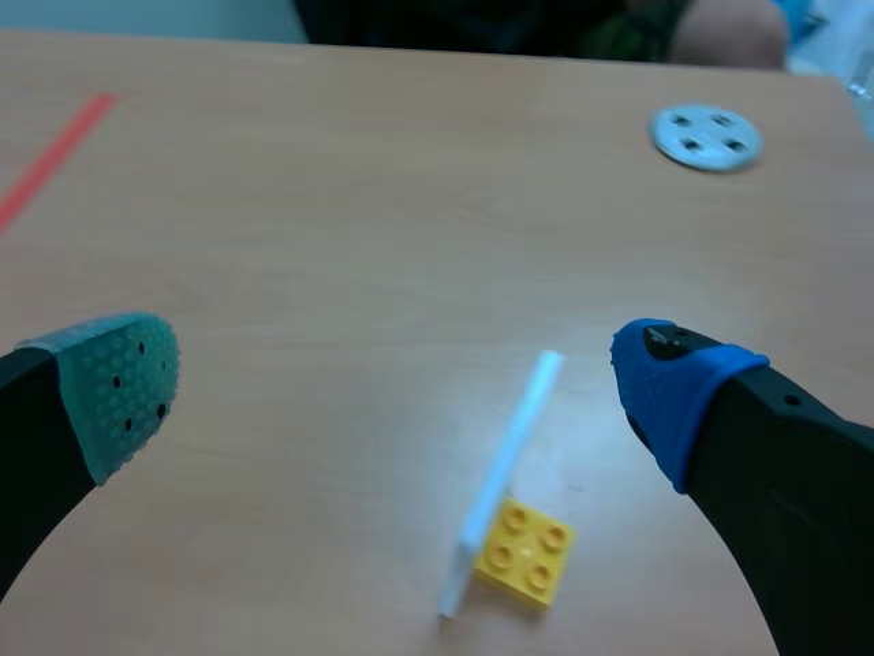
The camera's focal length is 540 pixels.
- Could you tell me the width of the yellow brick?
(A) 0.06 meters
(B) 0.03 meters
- (B) 0.03 meters
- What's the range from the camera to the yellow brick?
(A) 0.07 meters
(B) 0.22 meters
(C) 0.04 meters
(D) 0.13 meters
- (B) 0.22 meters
